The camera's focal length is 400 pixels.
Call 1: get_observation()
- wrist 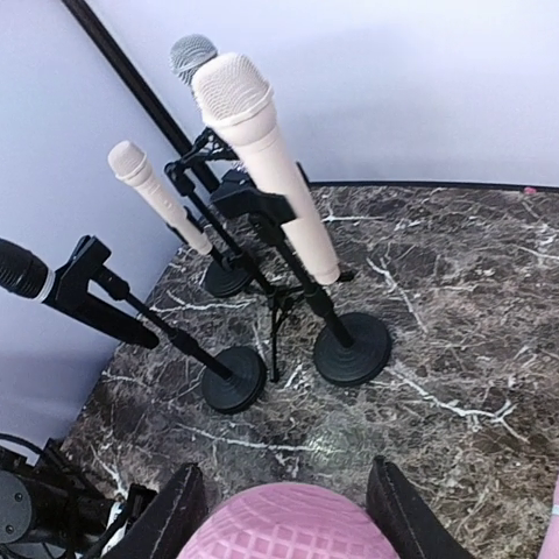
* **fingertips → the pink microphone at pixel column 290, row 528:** 2.2 centimeters
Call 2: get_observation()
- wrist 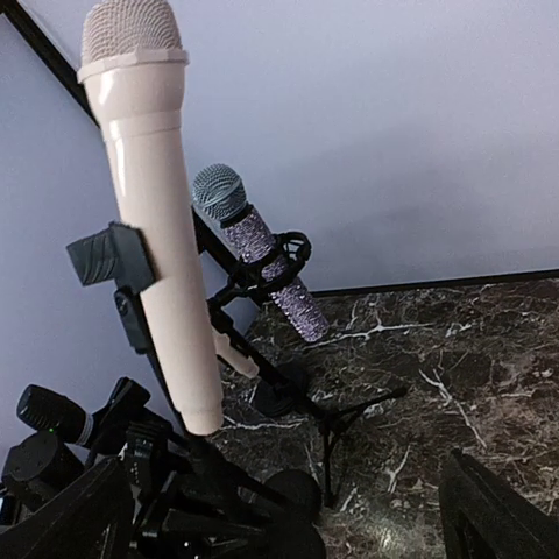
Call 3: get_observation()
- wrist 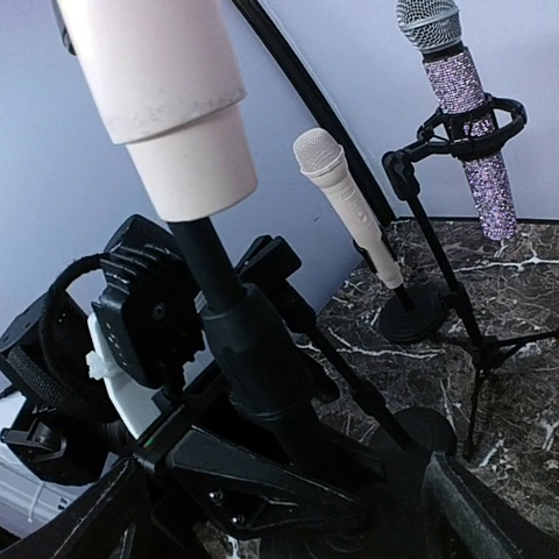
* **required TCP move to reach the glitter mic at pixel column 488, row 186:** right by 17.9 centimeters; up by 2.6 centimeters; forward by 26.0 centimeters
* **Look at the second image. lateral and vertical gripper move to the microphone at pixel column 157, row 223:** left by 5.7 centimeters; up by 3.7 centimeters
